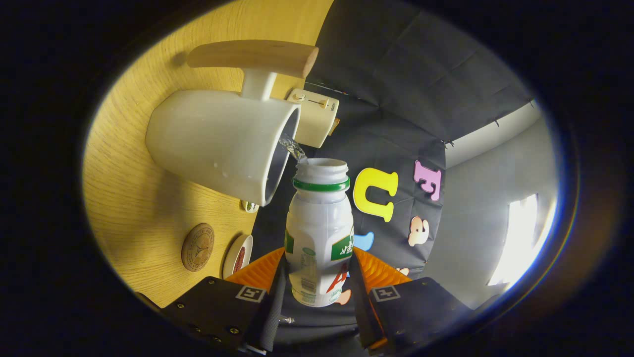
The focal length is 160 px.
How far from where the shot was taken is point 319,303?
4.56 inches

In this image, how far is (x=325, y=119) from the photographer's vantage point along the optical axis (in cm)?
42.2

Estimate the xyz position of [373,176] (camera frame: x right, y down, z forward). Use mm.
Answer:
(309, -59, 914)

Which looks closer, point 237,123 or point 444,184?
point 237,123

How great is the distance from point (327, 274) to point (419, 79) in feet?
3.682

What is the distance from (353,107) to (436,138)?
838 mm

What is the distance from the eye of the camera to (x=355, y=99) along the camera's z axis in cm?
97.9

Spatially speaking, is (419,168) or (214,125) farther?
(419,168)

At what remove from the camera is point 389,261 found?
866mm

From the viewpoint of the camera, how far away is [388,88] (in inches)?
31.23

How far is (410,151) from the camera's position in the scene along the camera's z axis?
1019 mm

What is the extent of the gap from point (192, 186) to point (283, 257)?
150 mm

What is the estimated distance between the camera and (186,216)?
0.151m

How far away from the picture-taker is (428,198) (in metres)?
1.004

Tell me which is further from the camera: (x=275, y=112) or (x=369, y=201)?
(x=369, y=201)

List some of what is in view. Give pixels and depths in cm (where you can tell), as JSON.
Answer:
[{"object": "round brown coaster", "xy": [197, 246], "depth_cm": 16.6}, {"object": "small white dish", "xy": [237, 255]}, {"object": "thin clear stream", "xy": [293, 147]}, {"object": "wooden table", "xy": [129, 198]}, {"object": "white cup", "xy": [222, 141], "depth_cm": 6.7}, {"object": "white plastic bottle", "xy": [320, 232], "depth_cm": 9.6}]

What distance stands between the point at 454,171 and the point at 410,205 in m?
1.025

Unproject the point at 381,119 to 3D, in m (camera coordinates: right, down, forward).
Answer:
(0.431, -0.530, 1.000)
